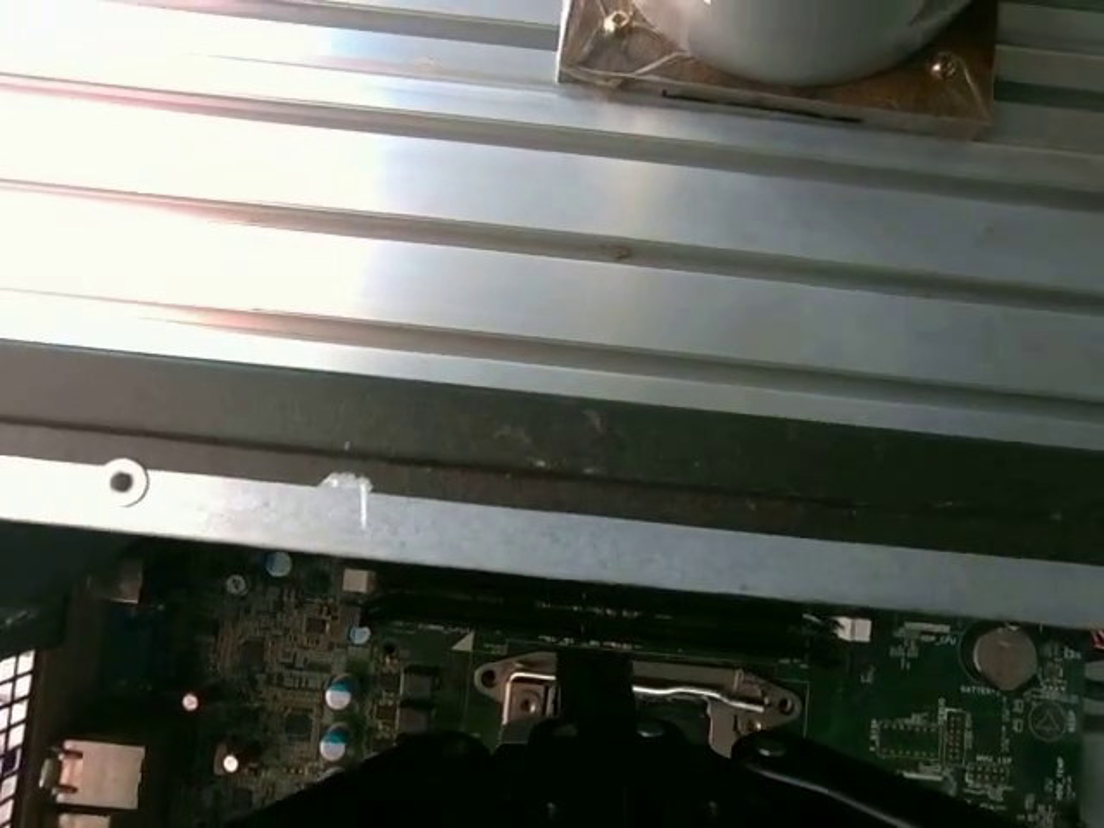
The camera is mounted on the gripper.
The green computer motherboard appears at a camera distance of 21.3 cm.
